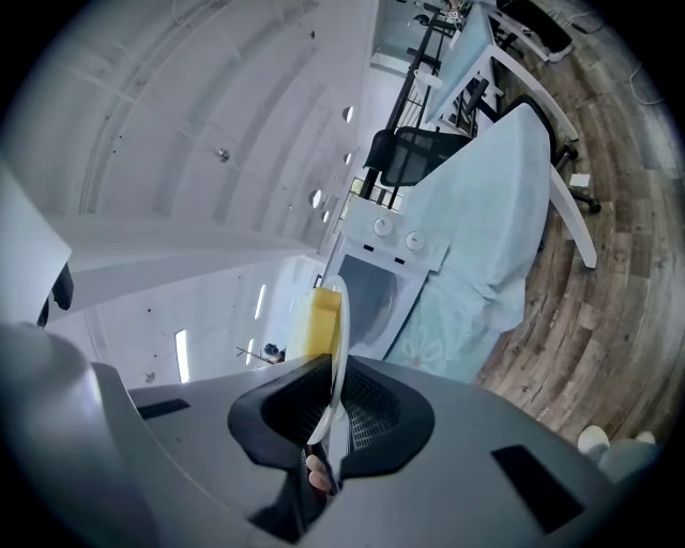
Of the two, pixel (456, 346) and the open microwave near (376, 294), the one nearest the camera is pixel (456, 346).
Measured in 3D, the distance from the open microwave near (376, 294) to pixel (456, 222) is 0.298 metres.
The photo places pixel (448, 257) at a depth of 0.328 metres.
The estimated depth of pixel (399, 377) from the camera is 0.071 metres.
